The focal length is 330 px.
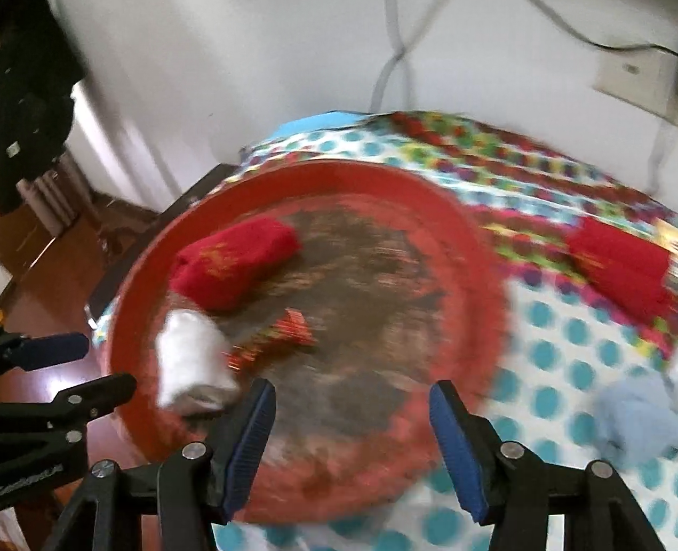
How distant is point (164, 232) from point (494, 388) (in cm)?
32.9

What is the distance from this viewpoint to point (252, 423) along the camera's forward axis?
88mm

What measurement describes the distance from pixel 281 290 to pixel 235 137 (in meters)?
0.57

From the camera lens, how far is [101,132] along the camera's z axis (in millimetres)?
1147

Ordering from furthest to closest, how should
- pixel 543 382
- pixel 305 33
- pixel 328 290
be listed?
pixel 305 33 > pixel 328 290 > pixel 543 382

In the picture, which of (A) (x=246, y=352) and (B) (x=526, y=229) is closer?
(A) (x=246, y=352)

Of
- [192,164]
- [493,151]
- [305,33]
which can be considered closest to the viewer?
[493,151]

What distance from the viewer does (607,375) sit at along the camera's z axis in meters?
0.17

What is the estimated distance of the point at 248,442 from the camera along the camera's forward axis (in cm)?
8.0

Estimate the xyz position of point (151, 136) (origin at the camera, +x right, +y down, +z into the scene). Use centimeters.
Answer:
(-63.5, -48.2, 91.3)

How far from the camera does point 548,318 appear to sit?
0.21m

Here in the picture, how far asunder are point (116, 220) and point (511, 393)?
6.757 ft

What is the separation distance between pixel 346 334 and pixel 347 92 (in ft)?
1.32

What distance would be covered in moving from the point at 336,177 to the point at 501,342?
0.24m

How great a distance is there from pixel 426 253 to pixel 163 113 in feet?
2.94

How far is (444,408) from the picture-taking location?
0.10 metres

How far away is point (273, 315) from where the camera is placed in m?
0.26

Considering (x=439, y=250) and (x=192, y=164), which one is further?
(x=192, y=164)

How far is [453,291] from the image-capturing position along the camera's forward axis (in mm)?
244

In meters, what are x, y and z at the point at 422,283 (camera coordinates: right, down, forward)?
(0.066, 0.006, 0.255)

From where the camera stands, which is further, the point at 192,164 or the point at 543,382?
the point at 192,164

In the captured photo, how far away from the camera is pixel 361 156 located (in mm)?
370

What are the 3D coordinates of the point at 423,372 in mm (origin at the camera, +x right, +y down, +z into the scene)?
(56, 64, 208)
